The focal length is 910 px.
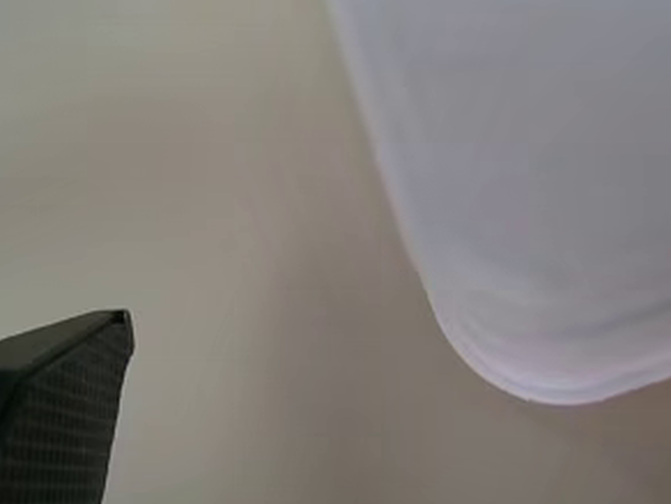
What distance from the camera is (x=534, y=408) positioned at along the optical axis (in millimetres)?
114

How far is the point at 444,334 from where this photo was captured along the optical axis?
4.47 inches

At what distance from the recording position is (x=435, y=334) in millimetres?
123

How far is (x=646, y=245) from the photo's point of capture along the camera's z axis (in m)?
0.099

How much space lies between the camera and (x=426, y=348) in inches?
4.83

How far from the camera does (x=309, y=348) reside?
0.127 m

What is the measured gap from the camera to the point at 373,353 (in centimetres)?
12.5

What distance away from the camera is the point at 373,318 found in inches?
5.00
